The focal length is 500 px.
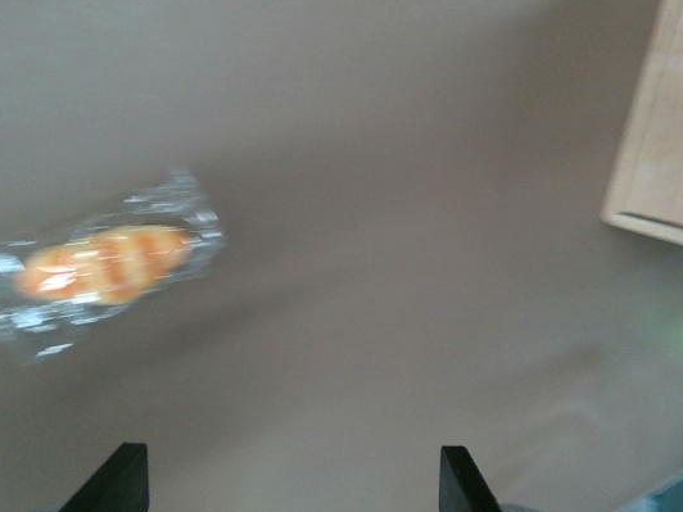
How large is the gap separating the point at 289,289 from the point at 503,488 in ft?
1.629

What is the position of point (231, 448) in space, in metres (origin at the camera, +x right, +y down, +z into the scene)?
(-0.120, 0.211, 0.535)

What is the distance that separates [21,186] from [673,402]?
0.998 metres

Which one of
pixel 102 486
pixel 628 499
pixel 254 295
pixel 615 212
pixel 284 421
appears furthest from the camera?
pixel 628 499

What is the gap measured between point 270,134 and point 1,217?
231mm

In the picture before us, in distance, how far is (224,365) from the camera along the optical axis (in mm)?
505

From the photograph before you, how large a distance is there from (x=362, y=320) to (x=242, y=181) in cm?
20.7

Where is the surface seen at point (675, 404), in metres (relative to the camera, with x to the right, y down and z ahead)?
(0.578, 0.258, 0.866)

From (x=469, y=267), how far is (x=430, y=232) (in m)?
0.075

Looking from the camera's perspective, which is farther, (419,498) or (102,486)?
(419,498)

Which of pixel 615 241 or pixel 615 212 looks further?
pixel 615 241

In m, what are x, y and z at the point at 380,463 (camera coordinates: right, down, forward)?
(0.050, 0.265, 0.628)

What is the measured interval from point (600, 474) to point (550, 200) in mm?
533

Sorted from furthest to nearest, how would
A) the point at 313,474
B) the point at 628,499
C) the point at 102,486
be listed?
the point at 628,499
the point at 313,474
the point at 102,486

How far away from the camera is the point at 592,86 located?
573 mm

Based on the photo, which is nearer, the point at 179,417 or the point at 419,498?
the point at 179,417

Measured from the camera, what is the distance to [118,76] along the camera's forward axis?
1.288 feet

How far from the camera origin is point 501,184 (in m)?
0.573

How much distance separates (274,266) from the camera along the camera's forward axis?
49.7cm

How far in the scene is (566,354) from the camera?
0.710 metres

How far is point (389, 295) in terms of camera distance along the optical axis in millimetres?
562

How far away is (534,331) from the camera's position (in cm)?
66.8

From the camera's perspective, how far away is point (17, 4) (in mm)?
355
